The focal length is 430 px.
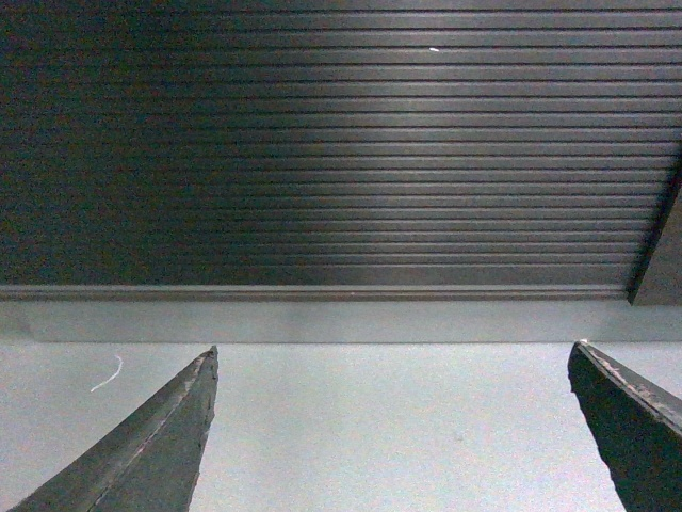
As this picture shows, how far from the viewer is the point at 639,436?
0.076m

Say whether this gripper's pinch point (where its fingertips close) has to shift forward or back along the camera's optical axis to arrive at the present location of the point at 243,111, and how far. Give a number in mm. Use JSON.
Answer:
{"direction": "forward", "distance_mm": 551}

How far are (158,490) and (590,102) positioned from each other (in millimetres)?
748

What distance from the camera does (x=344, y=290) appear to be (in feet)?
2.690

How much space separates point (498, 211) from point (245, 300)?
49.2cm

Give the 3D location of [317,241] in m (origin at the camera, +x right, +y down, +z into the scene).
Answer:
(-0.057, -0.043, 0.766)

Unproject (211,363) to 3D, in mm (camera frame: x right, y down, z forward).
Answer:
(-31, 22, 97)

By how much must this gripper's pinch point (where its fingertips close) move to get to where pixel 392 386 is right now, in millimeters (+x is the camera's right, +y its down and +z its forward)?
(77, 215, 739)

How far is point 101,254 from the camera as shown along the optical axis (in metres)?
0.780

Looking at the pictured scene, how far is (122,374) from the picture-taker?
868 millimetres

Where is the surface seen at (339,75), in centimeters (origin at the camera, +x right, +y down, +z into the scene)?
(-1.4, -28.1, 62.9)

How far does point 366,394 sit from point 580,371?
762 millimetres

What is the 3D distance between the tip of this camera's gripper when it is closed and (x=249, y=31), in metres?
0.628

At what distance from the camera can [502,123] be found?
659 mm

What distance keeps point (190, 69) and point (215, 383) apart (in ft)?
2.104

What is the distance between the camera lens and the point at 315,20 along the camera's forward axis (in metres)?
0.592

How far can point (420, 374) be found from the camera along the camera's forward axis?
866 millimetres

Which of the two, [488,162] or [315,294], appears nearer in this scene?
[488,162]

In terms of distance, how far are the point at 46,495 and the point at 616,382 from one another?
100mm

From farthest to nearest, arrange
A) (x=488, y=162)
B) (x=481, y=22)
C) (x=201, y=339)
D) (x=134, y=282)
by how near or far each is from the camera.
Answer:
1. (x=201, y=339)
2. (x=134, y=282)
3. (x=488, y=162)
4. (x=481, y=22)

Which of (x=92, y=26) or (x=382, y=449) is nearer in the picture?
(x=92, y=26)

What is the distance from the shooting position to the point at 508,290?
0.809 m

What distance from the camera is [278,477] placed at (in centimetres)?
67.1

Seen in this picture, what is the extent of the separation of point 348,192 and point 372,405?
394 mm

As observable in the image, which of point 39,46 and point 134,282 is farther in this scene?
point 134,282

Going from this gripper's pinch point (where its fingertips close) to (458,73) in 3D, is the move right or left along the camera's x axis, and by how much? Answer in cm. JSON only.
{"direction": "right", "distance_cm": 15.2}

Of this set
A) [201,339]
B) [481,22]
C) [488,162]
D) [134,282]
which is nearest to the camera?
[481,22]
